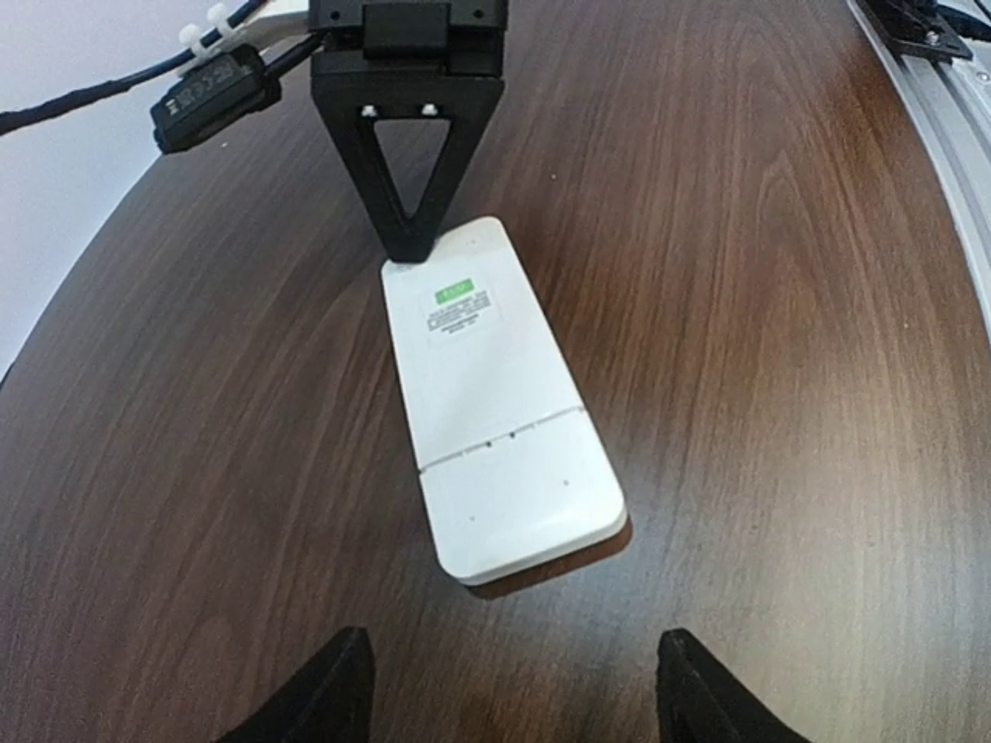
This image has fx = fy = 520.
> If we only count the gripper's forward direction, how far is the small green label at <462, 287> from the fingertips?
0.126 m
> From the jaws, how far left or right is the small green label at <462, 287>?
0.020 m left
